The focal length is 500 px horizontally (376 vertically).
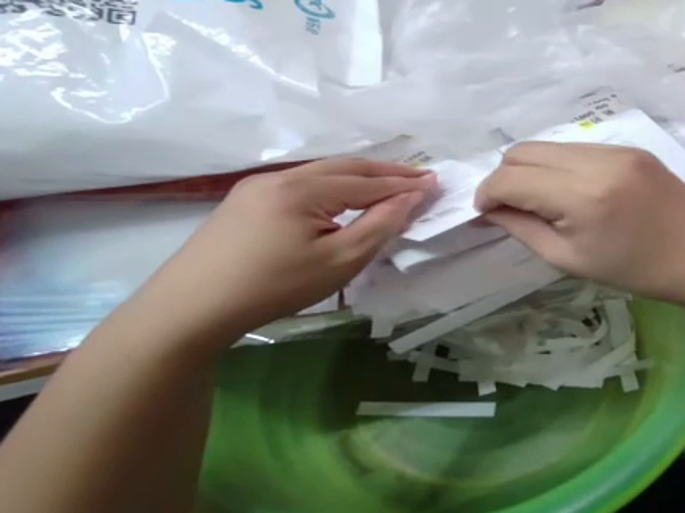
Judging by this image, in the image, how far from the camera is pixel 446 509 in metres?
0.35

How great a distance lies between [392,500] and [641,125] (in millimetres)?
365

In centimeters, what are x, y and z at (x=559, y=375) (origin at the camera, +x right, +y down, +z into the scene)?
(16.2, 12.5, 38.3)

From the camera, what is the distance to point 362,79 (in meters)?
0.32

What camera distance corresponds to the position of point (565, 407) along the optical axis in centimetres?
37.0

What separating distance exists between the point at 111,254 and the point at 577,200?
32.7 cm

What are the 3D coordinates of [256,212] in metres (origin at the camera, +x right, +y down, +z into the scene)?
(-0.032, -0.025, 0.228)

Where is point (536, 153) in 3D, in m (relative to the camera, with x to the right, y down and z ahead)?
(0.074, -0.054, 0.188)

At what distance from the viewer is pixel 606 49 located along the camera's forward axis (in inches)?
11.37

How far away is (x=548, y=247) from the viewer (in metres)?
0.20

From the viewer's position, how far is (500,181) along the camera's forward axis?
0.631 feet

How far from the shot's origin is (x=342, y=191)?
243 mm

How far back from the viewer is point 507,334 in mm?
414

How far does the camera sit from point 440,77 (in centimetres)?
30.4

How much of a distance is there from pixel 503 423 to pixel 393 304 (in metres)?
0.17
